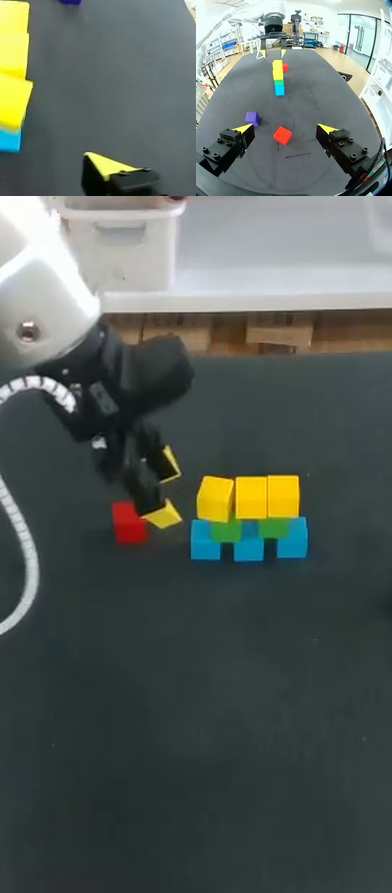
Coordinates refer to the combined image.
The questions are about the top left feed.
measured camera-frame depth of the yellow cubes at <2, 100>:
11.2 centimetres.
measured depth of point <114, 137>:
23.5 centimetres.
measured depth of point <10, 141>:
16.3 centimetres.
